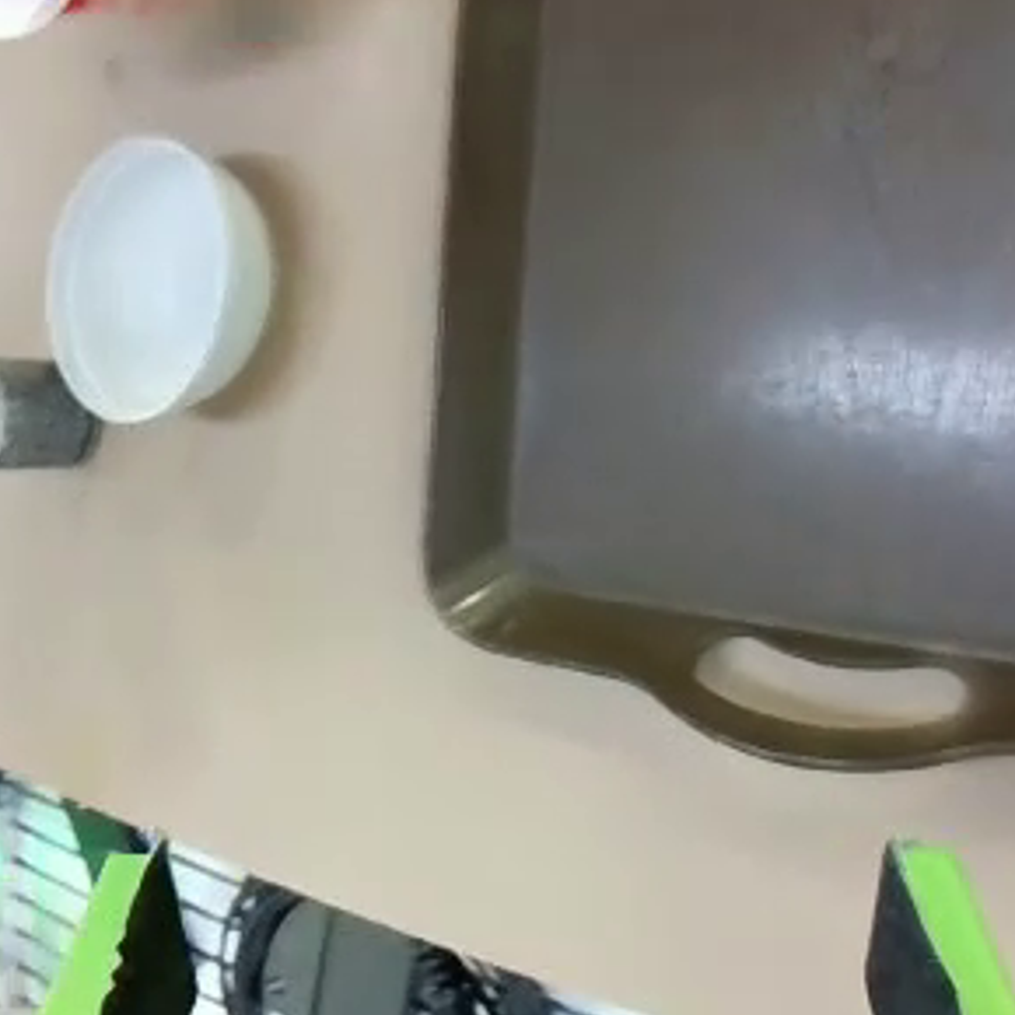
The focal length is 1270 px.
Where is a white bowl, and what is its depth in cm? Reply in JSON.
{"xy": [162, 264], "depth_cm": 54.3}
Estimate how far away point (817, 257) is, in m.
0.369
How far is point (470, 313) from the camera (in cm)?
42.7
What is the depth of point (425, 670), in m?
0.472
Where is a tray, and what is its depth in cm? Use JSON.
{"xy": [894, 299], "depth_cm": 35.7}
